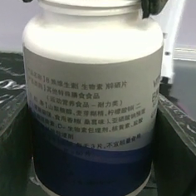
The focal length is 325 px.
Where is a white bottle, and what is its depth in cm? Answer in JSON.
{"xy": [93, 81], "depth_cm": 10.0}
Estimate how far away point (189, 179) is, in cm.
8.6
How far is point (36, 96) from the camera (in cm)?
11.3
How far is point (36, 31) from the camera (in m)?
0.106
